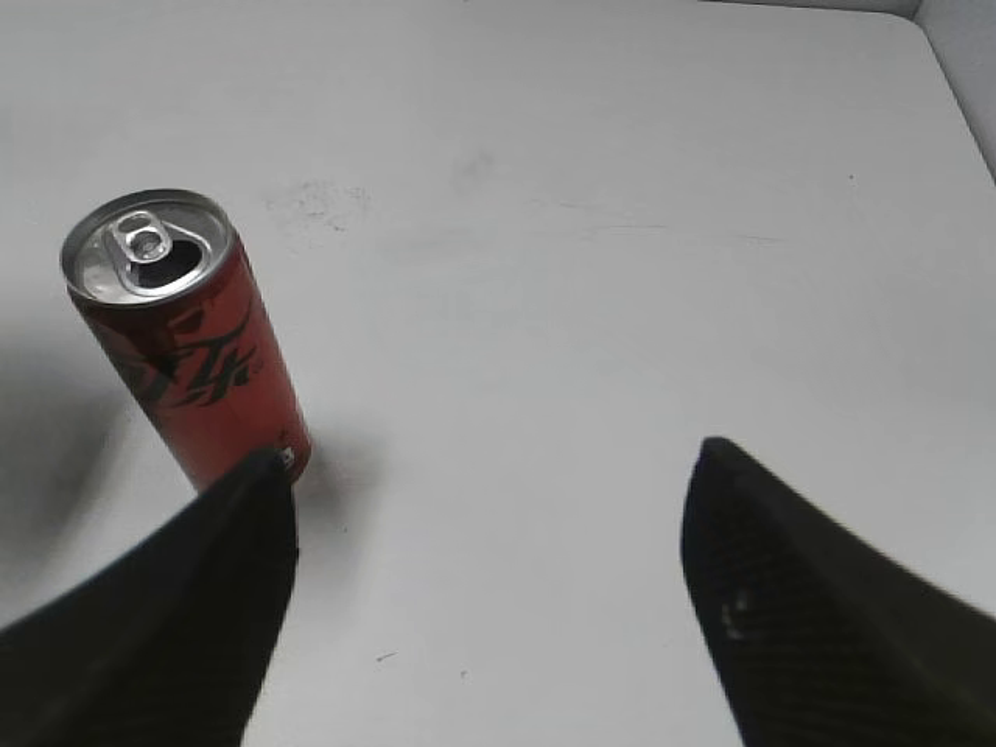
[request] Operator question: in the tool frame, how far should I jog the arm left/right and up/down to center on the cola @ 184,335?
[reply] left: 0.093 m, then down: 0.022 m
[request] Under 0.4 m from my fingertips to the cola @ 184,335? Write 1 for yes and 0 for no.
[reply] 1
